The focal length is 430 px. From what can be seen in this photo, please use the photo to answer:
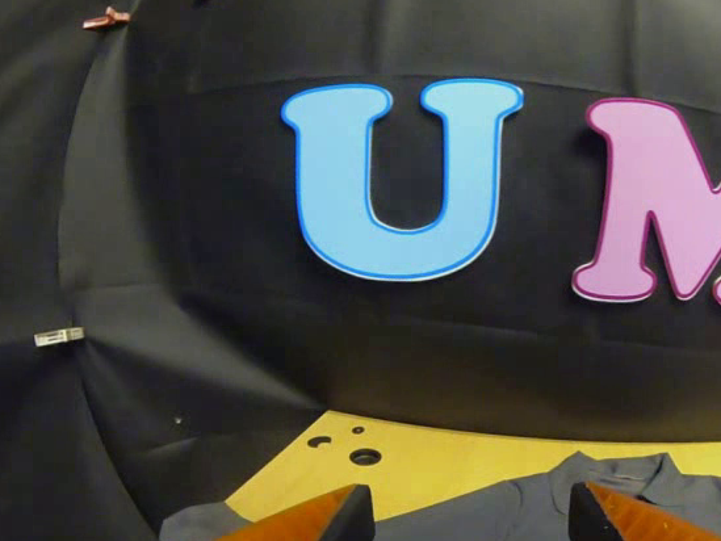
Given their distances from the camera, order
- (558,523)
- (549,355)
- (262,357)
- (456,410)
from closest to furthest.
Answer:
(558,523), (549,355), (456,410), (262,357)

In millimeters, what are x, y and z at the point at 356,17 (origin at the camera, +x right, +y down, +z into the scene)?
(-36, -426, 528)

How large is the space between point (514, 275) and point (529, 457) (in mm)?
353

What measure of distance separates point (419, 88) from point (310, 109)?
0.161 m

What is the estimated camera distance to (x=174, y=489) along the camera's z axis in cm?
72.3

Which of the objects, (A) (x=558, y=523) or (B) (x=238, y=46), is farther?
(B) (x=238, y=46)

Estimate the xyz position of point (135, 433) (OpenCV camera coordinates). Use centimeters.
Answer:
(-48.8, 35.0, 71.9)

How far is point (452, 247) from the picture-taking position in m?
0.555

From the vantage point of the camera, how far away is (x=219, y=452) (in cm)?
77.5

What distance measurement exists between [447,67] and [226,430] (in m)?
0.827

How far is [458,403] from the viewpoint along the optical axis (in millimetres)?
659

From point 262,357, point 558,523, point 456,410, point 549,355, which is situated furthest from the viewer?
point 262,357

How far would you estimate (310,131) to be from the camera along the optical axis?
0.584 metres

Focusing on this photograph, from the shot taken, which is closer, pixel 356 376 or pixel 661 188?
pixel 661 188

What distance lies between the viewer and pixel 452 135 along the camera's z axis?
518mm

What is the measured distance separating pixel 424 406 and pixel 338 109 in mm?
560

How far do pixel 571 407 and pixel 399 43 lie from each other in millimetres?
686

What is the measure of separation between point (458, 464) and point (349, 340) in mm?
289

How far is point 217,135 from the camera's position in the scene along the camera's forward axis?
65.0cm

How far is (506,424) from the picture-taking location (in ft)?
2.102

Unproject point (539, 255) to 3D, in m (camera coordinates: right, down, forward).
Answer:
(0.233, -0.025, 0.517)

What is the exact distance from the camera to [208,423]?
0.777 metres

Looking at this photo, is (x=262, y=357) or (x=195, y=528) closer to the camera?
(x=195, y=528)
